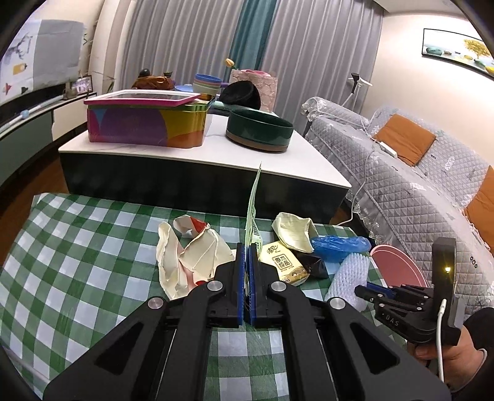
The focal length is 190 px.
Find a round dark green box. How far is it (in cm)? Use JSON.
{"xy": [259, 131], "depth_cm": 33.6}
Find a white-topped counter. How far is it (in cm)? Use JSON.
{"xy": [216, 139], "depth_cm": 36.7}
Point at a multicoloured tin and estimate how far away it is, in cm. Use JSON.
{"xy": [145, 123], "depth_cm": 25.9}
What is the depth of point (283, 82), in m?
1.762
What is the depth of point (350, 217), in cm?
99.6
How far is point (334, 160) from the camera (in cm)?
117.4
